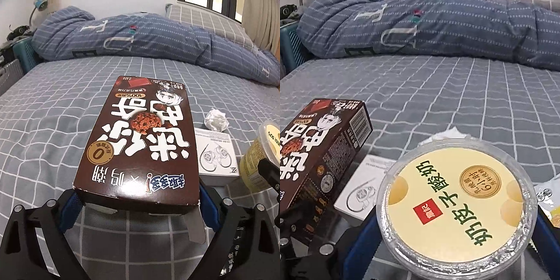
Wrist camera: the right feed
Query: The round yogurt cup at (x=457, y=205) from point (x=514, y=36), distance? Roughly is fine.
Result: A string stretched from the round yogurt cup at (x=457, y=205) to point (x=514, y=36) would measure 62 centimeters.
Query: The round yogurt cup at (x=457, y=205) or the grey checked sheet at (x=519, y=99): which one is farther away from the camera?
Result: Between the round yogurt cup at (x=457, y=205) and the grey checked sheet at (x=519, y=99), the one lying at greater depth is the grey checked sheet.
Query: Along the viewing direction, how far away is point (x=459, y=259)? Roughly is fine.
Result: From the viewpoint of this photo, point (x=459, y=259) is 8 centimeters away.
